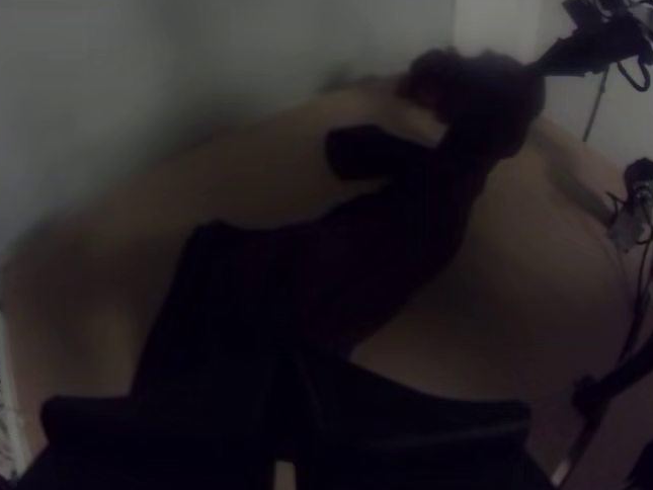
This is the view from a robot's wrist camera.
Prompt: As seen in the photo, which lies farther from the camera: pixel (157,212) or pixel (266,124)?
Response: pixel (266,124)

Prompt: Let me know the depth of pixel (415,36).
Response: 38.8 in

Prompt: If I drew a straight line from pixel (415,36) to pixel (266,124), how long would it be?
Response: 26.5 in

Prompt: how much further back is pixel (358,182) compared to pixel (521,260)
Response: 4.4 in

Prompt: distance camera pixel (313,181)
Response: 21.9 in

